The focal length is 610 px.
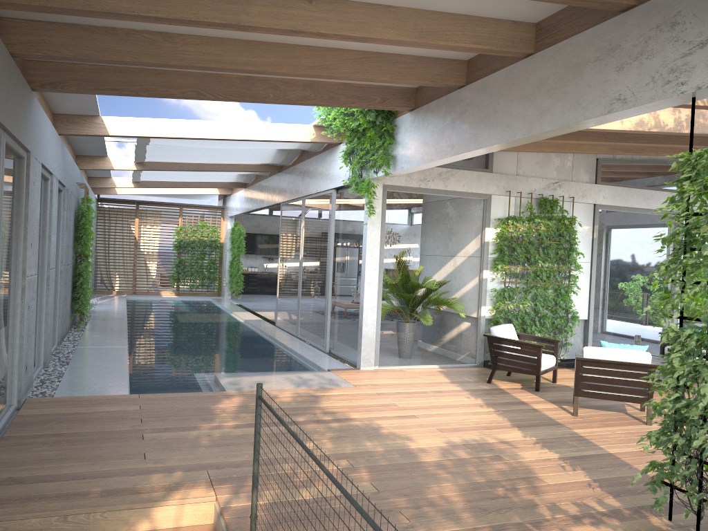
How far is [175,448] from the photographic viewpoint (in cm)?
493

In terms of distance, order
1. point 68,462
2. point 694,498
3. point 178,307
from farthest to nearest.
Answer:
point 178,307, point 68,462, point 694,498

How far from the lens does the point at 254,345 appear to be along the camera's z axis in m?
11.1

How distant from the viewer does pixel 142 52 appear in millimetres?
5201

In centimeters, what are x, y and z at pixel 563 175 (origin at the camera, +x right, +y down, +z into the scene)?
(338, -145, 988)

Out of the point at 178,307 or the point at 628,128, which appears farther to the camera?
the point at 178,307

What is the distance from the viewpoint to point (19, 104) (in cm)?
523

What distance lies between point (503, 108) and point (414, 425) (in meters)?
3.10

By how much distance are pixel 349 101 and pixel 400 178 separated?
198 cm

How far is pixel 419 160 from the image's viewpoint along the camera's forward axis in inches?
283

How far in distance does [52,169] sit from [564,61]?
6.14 metres

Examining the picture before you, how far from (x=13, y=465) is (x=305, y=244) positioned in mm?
7612

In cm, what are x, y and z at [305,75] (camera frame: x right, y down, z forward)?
(-46, -179, 577)

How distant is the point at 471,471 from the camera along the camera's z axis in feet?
15.5

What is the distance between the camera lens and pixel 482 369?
30.2 feet

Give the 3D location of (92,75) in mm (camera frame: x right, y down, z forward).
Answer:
(-2623, -1909, 6145)

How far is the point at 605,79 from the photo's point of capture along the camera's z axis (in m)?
4.42

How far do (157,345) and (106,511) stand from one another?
7034 millimetres

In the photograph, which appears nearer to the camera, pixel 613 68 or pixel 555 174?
pixel 613 68

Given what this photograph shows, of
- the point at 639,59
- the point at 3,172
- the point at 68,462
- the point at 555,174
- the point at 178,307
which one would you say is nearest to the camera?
the point at 639,59

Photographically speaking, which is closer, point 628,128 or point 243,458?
point 243,458

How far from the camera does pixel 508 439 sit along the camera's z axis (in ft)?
18.4

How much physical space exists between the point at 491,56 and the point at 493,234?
13.0 ft
